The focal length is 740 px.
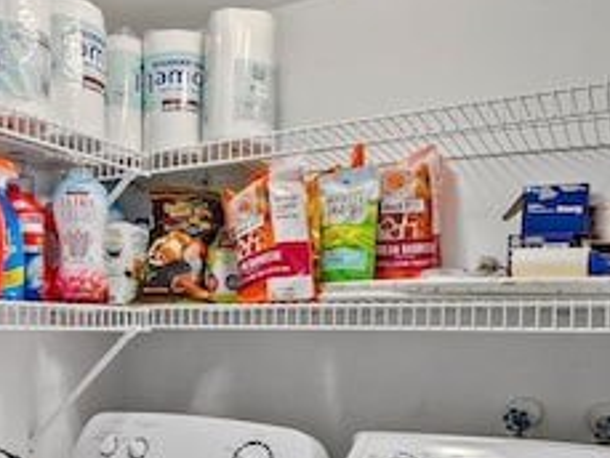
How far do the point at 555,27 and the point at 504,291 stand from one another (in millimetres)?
732

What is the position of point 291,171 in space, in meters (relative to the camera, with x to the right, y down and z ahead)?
(-0.04, -0.12, 1.71)

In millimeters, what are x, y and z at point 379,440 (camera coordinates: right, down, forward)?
(158, 464, 1596)

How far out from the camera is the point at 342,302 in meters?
1.55

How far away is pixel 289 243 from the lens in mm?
1645

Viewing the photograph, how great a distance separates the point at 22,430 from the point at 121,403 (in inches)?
16.7

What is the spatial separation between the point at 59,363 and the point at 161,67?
2.65 ft

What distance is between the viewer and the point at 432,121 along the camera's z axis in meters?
1.83

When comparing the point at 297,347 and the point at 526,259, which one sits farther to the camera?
the point at 297,347

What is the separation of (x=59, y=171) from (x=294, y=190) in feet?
2.20

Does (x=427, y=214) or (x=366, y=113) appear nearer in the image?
(x=427, y=214)

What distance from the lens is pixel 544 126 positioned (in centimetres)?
175

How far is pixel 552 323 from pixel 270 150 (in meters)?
0.74

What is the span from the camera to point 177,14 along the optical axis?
216 cm

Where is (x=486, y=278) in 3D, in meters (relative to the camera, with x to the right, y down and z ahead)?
(0.31, 0.10, 1.37)

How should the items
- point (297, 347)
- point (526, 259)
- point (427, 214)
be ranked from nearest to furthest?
point (526, 259)
point (427, 214)
point (297, 347)

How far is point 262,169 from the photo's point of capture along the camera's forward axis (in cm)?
191

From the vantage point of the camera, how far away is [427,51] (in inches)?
76.0

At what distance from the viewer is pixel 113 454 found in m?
1.77

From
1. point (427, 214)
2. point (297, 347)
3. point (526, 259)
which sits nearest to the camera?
point (526, 259)

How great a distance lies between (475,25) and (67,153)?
3.25ft

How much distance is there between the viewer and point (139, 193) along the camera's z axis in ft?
6.88
